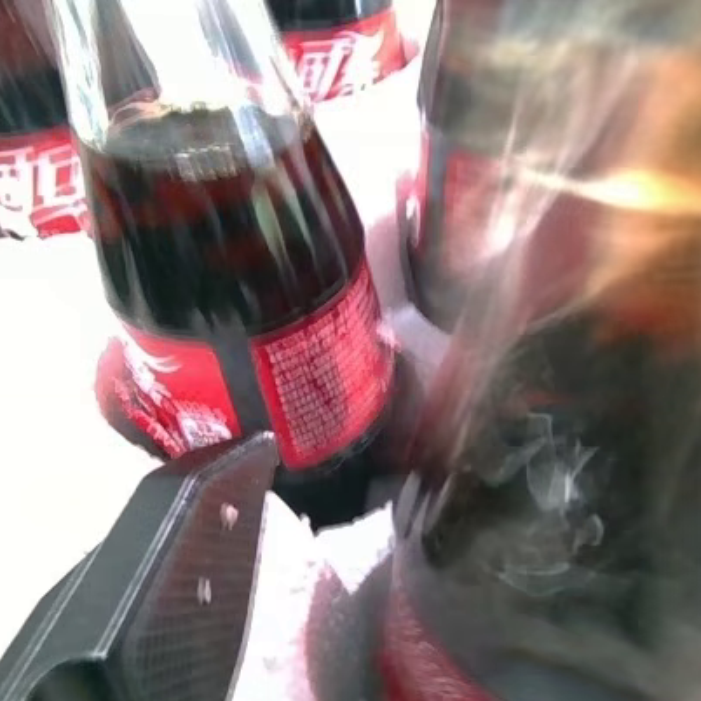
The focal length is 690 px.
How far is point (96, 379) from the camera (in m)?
0.147
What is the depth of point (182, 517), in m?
0.070
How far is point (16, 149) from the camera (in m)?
0.183
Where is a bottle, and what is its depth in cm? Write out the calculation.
Pixel: (208, 353)
Opposite edges: (102, 273), (364, 242)
Apparent span = sqrt((364 - 102)**2 + (273 - 242)**2) = 264 px
Actual span ~ 5.3 cm
Depth = focal length * actual span / apparent span = 690 * 5.3 / 264 = 13.9 cm
